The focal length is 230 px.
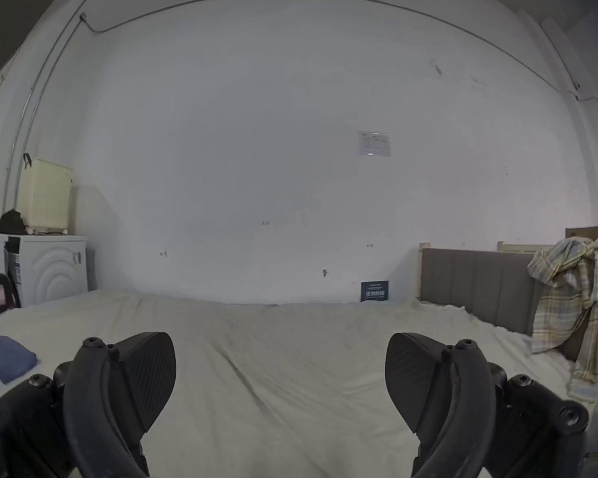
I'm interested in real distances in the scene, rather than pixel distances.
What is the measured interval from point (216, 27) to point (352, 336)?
7.548 feet

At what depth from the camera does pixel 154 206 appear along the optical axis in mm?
1253

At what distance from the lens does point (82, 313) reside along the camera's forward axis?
66.1 cm

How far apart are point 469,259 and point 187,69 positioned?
2083 mm

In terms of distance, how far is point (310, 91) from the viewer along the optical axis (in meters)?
1.313

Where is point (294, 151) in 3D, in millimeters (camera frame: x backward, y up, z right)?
(-1306, 516, -20)

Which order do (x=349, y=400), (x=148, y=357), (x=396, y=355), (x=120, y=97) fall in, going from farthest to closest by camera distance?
(x=120, y=97) > (x=349, y=400) > (x=396, y=355) > (x=148, y=357)

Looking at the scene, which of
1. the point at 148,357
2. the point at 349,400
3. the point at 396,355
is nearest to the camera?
the point at 148,357

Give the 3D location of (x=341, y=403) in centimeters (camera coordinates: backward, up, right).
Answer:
(-42.3, -36.2, 10.0)

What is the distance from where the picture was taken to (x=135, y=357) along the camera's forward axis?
0.064 meters

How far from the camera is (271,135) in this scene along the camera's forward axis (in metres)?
1.298

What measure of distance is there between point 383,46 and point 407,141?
34.84 inches

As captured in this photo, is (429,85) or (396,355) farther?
(429,85)

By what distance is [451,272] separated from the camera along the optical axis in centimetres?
94.2

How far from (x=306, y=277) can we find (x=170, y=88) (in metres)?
1.614

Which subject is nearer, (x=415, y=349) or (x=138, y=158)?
(x=415, y=349)

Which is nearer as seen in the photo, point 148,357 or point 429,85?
point 148,357

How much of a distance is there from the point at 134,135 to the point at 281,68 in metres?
1.145

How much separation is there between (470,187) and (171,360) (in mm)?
1889

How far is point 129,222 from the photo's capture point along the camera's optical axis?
1.241m

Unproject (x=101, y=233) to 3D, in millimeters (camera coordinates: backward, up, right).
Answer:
(-1225, 21, -1373)

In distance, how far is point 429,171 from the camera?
1356 millimetres

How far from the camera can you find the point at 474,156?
138.3 cm
